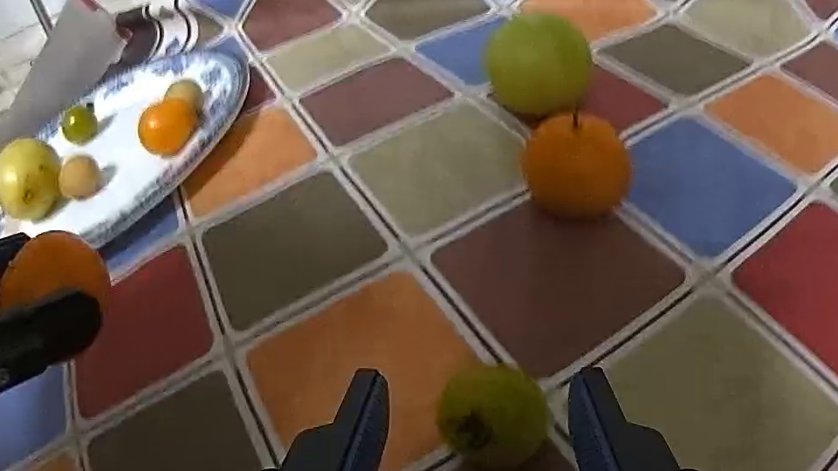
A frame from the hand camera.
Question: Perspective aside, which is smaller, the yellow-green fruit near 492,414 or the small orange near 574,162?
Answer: The yellow-green fruit

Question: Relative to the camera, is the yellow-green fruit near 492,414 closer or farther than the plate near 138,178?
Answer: Closer

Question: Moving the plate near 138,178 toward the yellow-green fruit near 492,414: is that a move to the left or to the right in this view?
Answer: Right

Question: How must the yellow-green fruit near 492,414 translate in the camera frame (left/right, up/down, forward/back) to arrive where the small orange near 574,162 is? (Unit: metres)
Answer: 0.030 m to the right, 0.071 m up and 0.055 m forward

